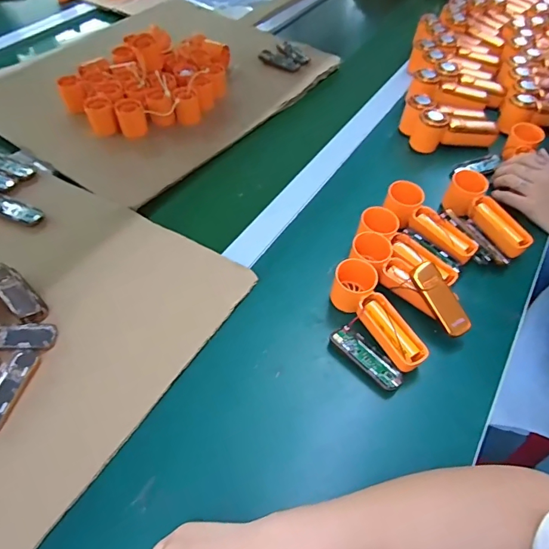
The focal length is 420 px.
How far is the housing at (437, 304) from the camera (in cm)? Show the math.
Opposite edges: (418, 265), (464, 334)
Physical span ≈ 8.8 cm
Span in the image = √((464 - 418)² + (334 - 265)²) = 83 px
Distance from the camera = focal length · physical span / span in the image = 420 · 8.8 / 83 = 44.5 cm
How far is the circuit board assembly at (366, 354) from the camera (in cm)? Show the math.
Opposite edges: (335, 331), (399, 387)
Physical span ≈ 8.8 cm
Span in the image = √((399 - 335)² + (387 - 331)²) = 85 px
Distance from the camera = focal length · physical span / span in the image = 420 · 8.8 / 85 = 43.5 cm
